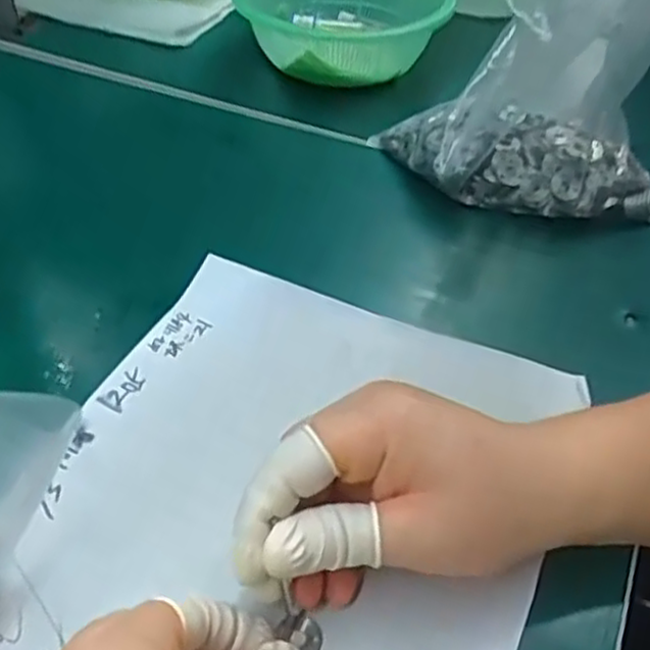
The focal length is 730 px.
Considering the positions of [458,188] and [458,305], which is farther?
[458,188]

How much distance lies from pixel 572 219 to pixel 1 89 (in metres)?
0.411

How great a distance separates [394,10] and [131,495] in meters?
0.484

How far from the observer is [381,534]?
23.3 centimetres

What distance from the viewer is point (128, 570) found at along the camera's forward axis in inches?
10.73

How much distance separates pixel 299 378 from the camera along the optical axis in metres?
0.348

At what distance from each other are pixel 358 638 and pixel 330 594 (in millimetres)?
19

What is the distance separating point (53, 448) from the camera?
311 mm

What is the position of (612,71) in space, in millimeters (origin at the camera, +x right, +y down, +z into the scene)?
(171, -150, 452)

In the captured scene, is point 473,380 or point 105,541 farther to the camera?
point 473,380

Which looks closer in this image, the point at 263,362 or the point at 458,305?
the point at 263,362

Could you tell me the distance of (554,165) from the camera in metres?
0.438

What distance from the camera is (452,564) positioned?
0.231 metres

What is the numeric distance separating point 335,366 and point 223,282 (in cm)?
7.9

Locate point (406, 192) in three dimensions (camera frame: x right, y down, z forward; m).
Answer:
(0.051, -0.083, 0.469)

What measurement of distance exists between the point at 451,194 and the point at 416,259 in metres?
0.055

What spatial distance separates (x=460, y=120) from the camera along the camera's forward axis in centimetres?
47.3

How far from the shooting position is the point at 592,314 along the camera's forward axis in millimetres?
396

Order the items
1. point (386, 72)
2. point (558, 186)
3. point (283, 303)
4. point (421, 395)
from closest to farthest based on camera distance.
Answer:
point (421, 395) → point (283, 303) → point (558, 186) → point (386, 72)

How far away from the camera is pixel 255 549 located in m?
0.228

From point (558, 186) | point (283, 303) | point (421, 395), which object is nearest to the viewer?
point (421, 395)

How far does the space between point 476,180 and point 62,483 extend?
28.9 cm

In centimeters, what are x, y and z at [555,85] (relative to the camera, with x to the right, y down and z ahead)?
(14.2, -14.7, 46.5)
